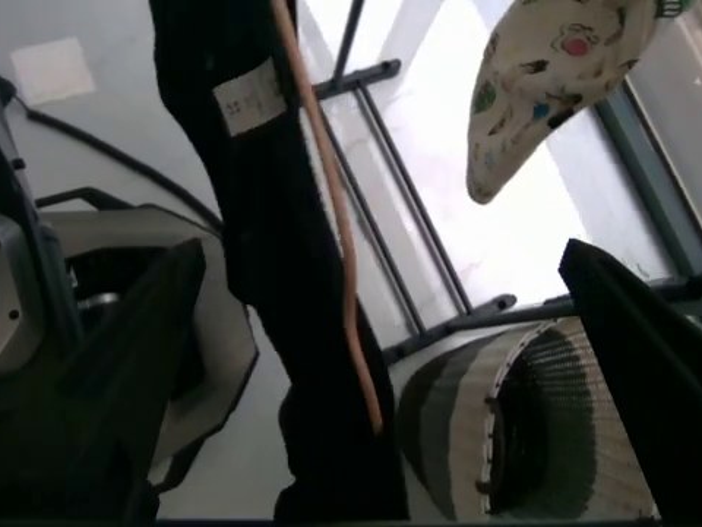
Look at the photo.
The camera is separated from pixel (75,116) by 1.13 metres.
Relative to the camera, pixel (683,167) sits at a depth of 1.36 metres.
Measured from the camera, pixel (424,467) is 0.99 metres away.
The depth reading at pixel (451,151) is 1.34 metres.
